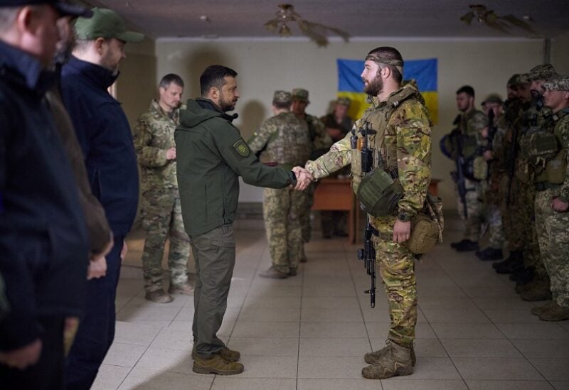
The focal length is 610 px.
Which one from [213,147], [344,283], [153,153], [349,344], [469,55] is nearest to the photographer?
[213,147]

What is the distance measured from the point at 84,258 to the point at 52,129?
349 millimetres

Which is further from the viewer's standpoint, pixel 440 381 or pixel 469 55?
pixel 469 55

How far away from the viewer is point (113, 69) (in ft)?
7.61

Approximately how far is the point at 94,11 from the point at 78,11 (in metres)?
0.60

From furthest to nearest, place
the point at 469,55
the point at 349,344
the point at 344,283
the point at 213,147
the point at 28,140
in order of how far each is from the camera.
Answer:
the point at 469,55 → the point at 344,283 → the point at 349,344 → the point at 213,147 → the point at 28,140

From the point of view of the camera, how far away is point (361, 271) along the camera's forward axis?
19.1 ft

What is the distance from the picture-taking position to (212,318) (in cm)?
319

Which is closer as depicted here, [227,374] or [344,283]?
[227,374]

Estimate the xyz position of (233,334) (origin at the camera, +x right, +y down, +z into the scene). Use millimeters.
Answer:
(-328, 904, 3932)

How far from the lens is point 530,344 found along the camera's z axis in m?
3.71

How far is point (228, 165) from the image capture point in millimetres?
3176

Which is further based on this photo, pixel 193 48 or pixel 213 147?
pixel 193 48

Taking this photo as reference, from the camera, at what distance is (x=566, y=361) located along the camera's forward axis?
341 cm

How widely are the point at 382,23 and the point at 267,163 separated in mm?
3757

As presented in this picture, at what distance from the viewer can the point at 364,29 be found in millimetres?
7688

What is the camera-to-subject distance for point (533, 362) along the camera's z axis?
11.2ft

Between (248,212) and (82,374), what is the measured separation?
628cm

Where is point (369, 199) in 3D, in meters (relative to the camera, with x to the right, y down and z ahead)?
(0.43, 0.02, 3.05)

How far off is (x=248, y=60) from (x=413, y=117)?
230 inches

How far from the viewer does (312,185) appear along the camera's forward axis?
6324mm

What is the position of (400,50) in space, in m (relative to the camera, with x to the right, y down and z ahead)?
(1.61, -2.01, 8.45)

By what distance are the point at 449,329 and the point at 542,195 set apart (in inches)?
46.0
